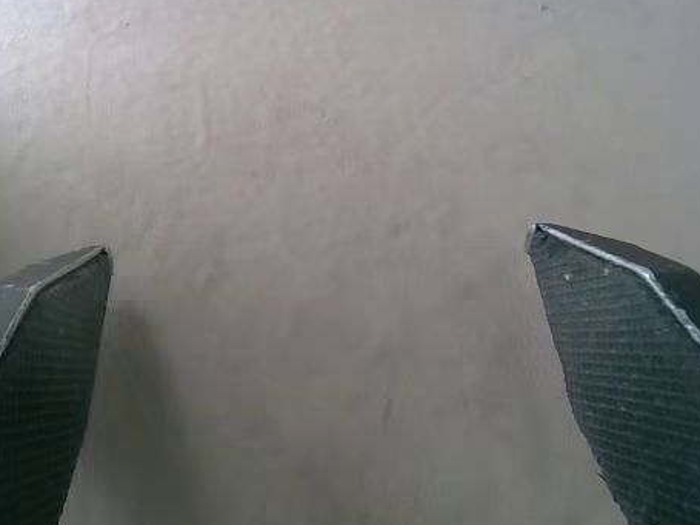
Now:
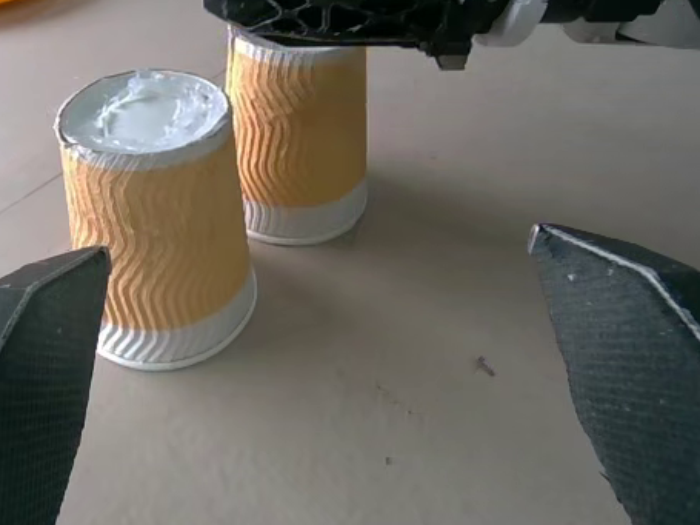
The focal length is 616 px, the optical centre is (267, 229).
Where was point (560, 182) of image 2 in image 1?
out of view
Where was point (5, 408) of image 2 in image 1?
on the gripper
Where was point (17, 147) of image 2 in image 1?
out of view
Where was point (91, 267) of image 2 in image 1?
on the gripper
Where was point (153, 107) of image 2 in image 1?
out of view
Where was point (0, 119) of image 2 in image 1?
out of view
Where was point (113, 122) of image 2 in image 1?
out of view
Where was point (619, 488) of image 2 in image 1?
on the gripper
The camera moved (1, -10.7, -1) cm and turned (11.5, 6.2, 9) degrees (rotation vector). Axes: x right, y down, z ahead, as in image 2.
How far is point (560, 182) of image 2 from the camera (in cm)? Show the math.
Same point in image 1: out of view, so can't triangulate
Depth ≈ 31.2 cm
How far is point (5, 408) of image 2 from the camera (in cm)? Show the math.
Same point in image 1: it moves with the camera, so can't triangulate
Depth ≈ 6.5 cm
